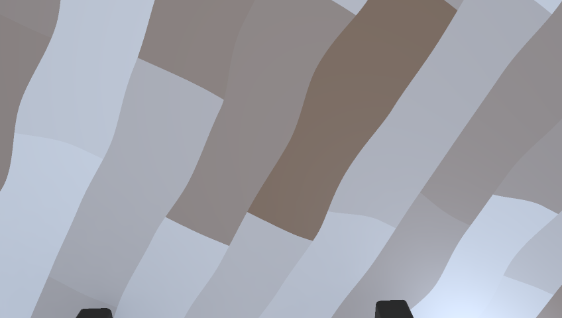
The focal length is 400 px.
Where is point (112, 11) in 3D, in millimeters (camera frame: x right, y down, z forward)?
(-36, -32, 86)

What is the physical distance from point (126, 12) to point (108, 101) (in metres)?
0.020

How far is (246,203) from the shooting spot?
0.103 meters

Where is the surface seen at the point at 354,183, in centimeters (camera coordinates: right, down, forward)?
(1.9, 0.6, 10.3)

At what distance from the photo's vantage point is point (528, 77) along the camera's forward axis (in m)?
0.097

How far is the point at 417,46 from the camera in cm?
9.3

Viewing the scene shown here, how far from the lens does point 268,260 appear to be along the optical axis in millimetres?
109

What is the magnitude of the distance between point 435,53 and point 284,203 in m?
0.051

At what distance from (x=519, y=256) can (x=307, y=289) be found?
6.1cm

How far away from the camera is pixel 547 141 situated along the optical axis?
4.04 inches

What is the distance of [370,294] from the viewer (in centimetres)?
11.5

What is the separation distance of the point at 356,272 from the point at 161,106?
0.069 metres

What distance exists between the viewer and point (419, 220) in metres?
0.108

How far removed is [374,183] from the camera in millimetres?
103

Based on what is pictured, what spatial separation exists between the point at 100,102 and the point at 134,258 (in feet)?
0.138

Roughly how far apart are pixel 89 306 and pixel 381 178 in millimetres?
87

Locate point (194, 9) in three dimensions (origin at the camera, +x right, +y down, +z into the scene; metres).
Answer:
(-0.019, -0.032, 0.087)

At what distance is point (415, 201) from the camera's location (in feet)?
0.348
